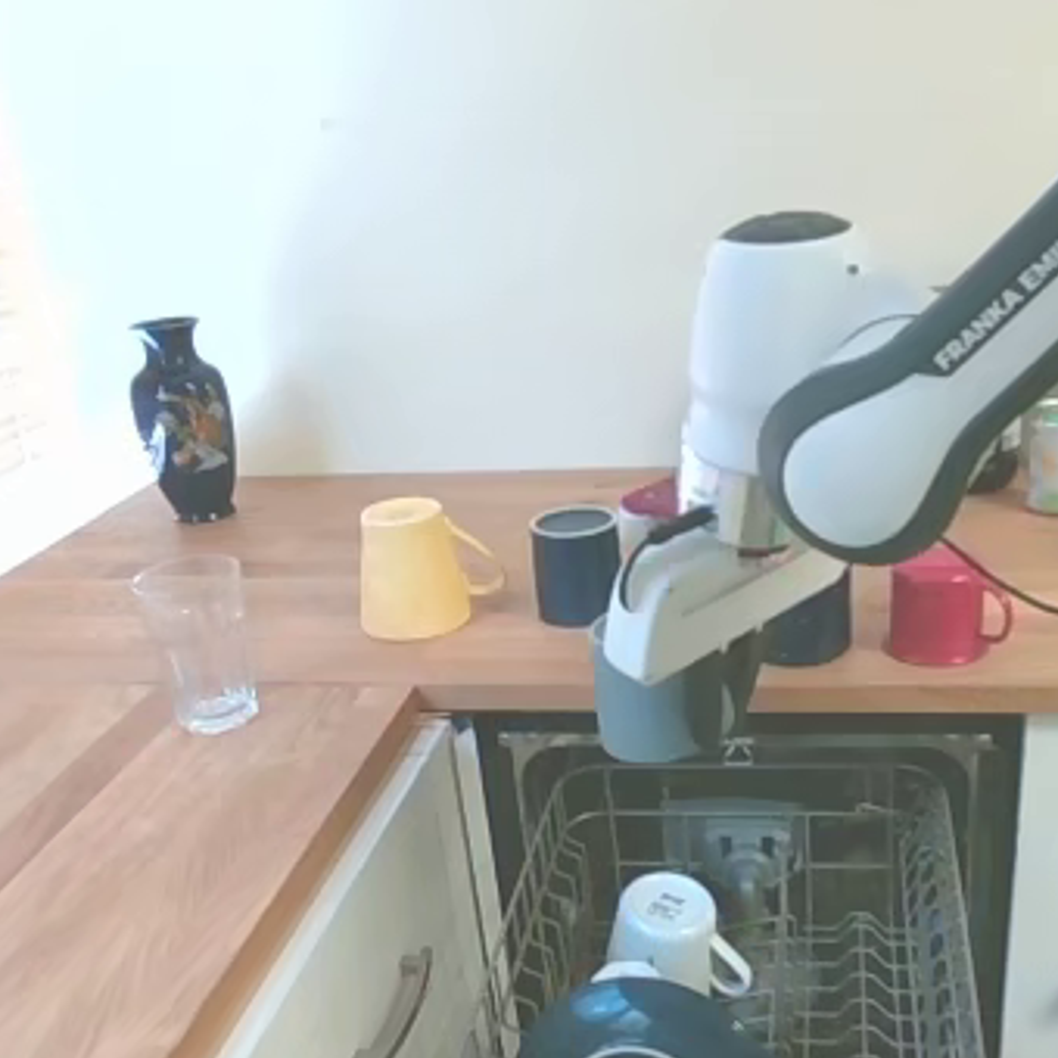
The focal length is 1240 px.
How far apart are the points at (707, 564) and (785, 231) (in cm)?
18.9
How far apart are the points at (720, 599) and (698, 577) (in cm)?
3.5
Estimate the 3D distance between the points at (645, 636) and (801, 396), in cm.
19.3
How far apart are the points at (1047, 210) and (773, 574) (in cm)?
32.3
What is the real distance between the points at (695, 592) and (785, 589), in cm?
9.4
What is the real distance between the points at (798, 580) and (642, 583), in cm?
14.3
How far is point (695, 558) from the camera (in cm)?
71.0
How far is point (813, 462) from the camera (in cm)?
56.7
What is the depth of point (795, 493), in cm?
57.7
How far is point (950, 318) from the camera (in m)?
0.524
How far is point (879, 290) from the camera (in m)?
0.638
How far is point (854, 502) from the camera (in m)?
0.566
